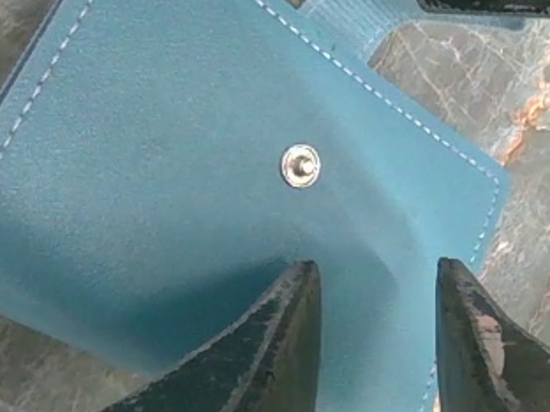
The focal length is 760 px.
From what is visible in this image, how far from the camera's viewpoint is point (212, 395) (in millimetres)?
86

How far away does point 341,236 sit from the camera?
0.513 feet

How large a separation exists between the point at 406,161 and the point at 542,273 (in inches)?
2.60

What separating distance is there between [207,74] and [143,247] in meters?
0.033

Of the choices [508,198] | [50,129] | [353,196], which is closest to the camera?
[50,129]

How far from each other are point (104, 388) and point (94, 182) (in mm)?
41

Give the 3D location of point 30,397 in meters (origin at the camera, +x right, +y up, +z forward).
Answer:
(-0.043, -0.034, 0.144)

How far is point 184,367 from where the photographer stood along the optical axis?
97 millimetres

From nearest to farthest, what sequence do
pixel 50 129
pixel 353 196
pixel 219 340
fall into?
pixel 219 340
pixel 50 129
pixel 353 196

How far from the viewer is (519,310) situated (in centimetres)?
19.8

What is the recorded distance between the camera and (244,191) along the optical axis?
5.76 inches

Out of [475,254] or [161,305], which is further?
[475,254]

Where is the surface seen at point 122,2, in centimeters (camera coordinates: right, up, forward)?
(-2.6, 3.5, 13.6)

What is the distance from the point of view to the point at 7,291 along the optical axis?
0.129 metres

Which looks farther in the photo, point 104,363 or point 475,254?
point 475,254

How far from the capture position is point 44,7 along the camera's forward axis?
0.484 ft

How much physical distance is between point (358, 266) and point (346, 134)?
28mm

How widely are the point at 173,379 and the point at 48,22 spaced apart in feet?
0.228

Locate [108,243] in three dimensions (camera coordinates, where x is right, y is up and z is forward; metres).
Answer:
(-0.028, -0.006, 0.135)

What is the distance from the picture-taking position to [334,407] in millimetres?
156

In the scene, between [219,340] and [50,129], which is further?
[50,129]

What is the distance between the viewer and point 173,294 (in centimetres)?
14.0
